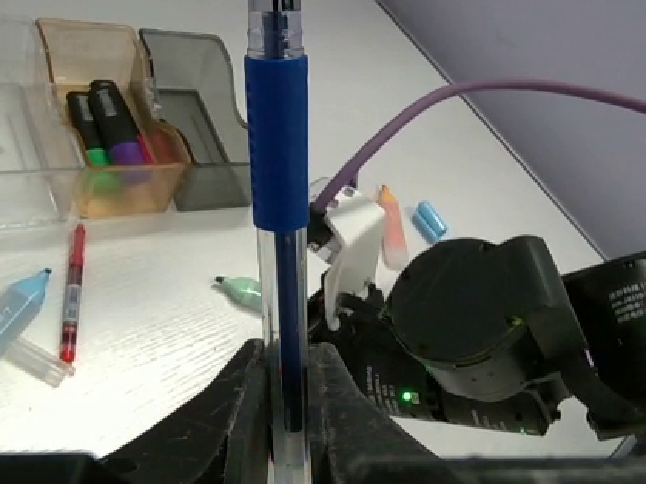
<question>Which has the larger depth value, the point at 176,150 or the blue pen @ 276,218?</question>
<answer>The point at 176,150 is farther.</answer>
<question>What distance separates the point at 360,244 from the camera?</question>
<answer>32.6 cm, roughly.</answer>
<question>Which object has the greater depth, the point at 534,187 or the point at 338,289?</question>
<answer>The point at 534,187 is further.</answer>
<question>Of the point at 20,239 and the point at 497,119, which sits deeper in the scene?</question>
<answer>The farther one is the point at 497,119.</answer>
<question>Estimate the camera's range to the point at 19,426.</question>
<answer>36.1 cm or so.</answer>
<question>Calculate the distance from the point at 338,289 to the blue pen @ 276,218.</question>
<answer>approx 22.5 cm</answer>
